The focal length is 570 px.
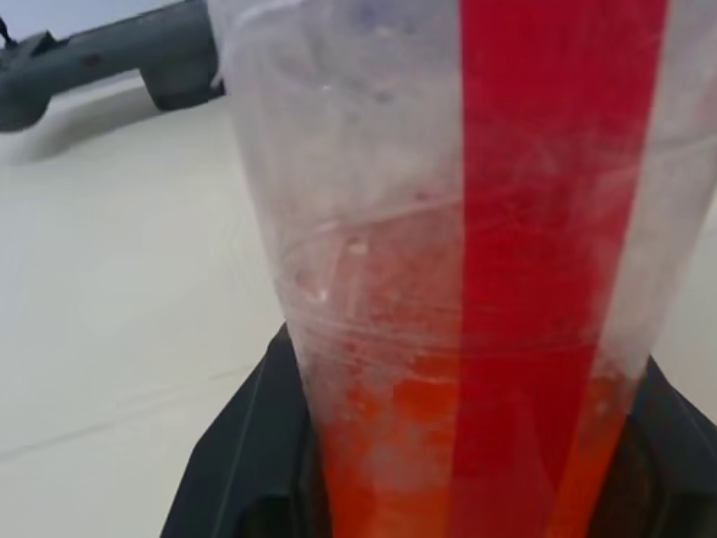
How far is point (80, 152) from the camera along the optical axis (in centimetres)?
38.0

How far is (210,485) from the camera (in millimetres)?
60

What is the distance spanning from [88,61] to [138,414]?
0.265m

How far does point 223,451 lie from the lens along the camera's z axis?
63 mm

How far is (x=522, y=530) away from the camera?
0.205ft

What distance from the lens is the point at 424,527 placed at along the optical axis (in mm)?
63

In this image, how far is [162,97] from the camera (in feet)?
1.299

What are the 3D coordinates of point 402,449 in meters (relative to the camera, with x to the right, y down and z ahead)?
(0.005, 0.019, 0.060)

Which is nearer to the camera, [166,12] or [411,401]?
[411,401]

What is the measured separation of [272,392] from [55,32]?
1.514 feet

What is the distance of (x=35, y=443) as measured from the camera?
181 millimetres

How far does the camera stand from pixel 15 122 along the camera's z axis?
1.179 feet

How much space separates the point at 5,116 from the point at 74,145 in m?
0.045

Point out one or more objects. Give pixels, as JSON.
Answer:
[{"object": "red label strip", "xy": [551, 211]}]

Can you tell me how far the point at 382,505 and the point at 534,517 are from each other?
0.017 m

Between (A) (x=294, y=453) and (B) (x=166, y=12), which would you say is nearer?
(A) (x=294, y=453)

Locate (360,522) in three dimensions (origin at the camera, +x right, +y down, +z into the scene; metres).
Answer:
(0.000, 0.030, 0.067)

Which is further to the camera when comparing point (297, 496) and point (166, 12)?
point (166, 12)
